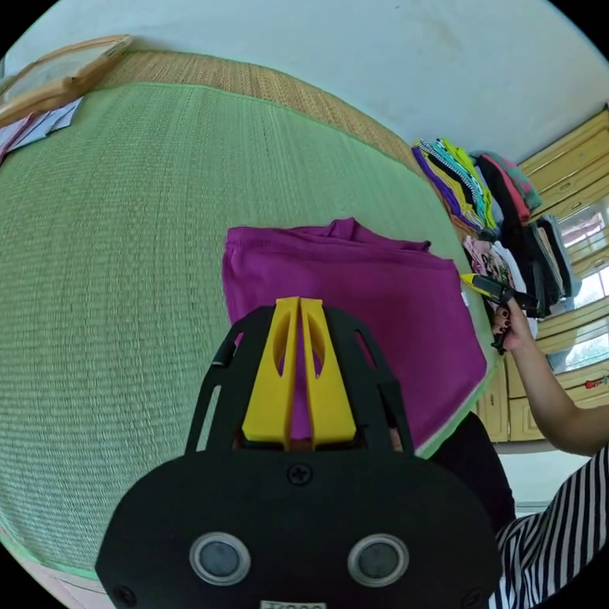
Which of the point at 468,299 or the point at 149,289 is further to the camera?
the point at 468,299

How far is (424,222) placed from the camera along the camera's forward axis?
465mm

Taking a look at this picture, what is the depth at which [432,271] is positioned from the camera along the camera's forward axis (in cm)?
37.4

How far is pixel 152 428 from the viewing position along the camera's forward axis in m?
0.125

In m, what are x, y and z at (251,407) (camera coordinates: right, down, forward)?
(-0.018, 0.034, 0.067)

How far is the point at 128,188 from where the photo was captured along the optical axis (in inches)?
6.19

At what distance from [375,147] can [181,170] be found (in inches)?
19.71

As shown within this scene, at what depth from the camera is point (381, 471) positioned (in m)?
0.046

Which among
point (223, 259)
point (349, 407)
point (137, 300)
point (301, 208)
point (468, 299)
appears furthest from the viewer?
point (468, 299)

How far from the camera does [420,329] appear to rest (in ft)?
0.991

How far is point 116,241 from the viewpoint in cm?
14.3

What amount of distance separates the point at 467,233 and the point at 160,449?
39.38 inches

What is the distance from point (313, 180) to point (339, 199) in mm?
49

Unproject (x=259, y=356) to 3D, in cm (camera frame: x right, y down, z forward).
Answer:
(-1.8, 2.1, 8.6)

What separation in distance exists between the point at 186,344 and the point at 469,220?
0.869m

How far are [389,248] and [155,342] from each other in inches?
12.11

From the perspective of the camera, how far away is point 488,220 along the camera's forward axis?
0.633m

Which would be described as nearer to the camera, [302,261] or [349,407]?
[349,407]

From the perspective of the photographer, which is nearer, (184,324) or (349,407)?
(349,407)

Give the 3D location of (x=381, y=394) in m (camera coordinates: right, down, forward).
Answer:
(0.028, 0.032, 0.073)

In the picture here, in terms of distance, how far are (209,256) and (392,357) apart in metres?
0.233

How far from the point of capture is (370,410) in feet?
0.219

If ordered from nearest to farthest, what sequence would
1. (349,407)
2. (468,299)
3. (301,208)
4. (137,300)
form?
(349,407), (137,300), (301,208), (468,299)
